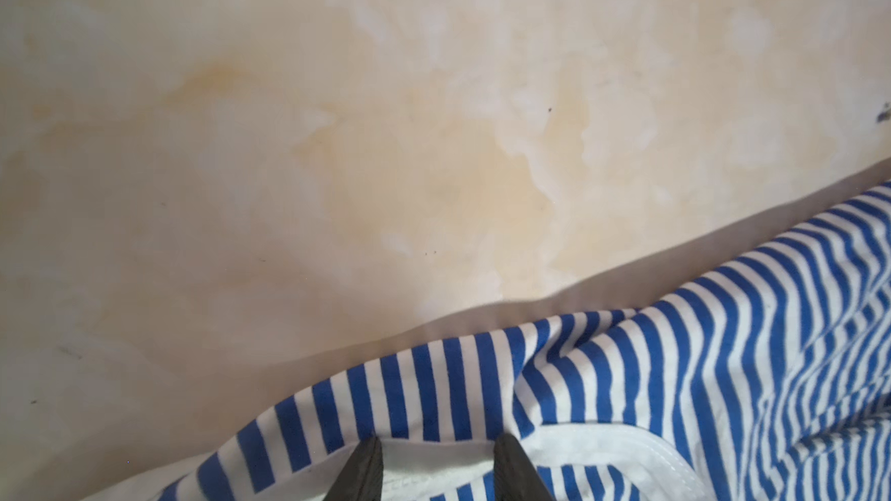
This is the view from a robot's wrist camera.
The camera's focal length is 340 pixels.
Is the white edging @ (673, 464) on the gripper's right or left side? Right
How far does the arm still need to advance before the fingertips are even with the white edging @ (673, 464) (centimetres)? About 1.4 centimeters
